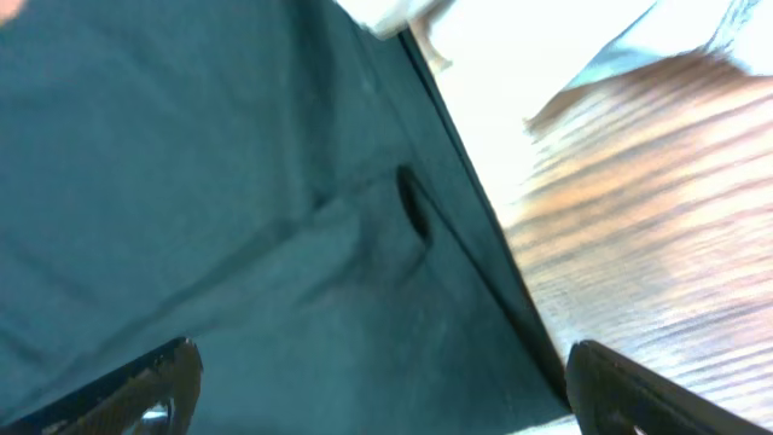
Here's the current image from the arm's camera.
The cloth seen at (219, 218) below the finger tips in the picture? no
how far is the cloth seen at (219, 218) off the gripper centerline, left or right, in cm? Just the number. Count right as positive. -9.0
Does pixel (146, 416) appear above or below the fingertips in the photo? below
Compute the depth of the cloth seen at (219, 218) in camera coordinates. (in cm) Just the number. 21.3
